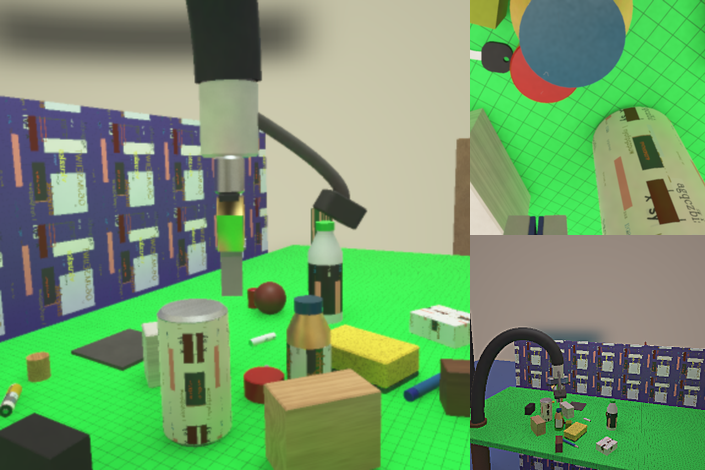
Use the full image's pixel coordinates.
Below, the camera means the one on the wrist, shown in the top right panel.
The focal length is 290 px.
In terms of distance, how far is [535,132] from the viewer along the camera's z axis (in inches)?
9.14

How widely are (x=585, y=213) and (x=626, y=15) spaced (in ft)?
0.735

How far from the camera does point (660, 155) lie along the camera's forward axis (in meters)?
0.170

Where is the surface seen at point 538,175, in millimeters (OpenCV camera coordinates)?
(-43, 52, 257)

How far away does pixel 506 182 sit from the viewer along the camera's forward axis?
0.729 feet

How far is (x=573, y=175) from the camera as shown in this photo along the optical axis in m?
0.258

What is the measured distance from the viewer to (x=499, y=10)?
155 millimetres

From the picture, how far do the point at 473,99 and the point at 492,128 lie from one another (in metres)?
0.026

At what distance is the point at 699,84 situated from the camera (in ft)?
0.714

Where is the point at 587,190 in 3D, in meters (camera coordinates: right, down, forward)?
(0.000, 0.068, 0.269)

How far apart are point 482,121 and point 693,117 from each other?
0.531ft

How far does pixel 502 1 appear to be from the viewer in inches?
6.26

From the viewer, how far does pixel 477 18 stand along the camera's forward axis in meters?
0.152
